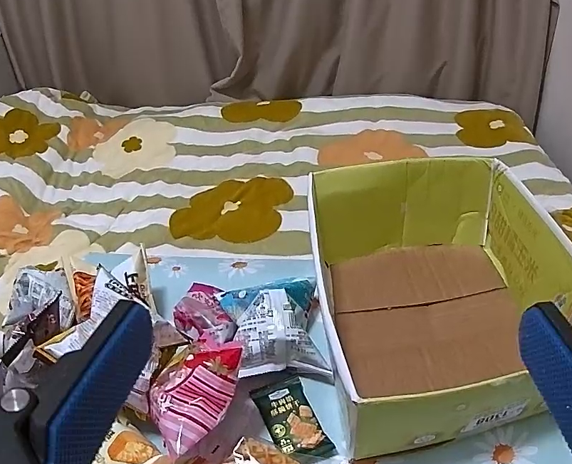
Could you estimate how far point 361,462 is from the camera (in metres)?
0.356

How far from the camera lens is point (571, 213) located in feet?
2.626

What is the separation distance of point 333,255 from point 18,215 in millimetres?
887

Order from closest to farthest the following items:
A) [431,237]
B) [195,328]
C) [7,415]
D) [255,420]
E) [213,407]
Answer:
[7,415], [213,407], [255,420], [195,328], [431,237]

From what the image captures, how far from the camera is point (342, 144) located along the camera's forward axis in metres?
1.182

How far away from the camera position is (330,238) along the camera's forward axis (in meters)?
0.530

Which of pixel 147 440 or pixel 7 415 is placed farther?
pixel 147 440

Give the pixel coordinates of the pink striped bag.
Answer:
(194,391)

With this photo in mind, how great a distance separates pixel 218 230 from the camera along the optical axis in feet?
3.065

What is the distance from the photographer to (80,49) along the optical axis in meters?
1.566

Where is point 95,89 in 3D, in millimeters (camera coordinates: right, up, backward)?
(-836, 587, -1683)

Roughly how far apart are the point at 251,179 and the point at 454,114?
0.686 m

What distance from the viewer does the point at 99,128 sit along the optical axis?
1.415 m

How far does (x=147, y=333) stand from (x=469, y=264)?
0.495m

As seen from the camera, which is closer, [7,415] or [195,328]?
[7,415]

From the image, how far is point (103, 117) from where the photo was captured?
1.513m

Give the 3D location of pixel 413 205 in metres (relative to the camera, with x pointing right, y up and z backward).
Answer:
(0.163, 0.033, -0.543)

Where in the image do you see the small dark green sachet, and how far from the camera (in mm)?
[294, 415], 396 mm

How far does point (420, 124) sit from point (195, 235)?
0.742 meters

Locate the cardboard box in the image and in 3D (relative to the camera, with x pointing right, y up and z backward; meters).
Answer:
[426, 323], at (0.155, -0.106, -0.467)
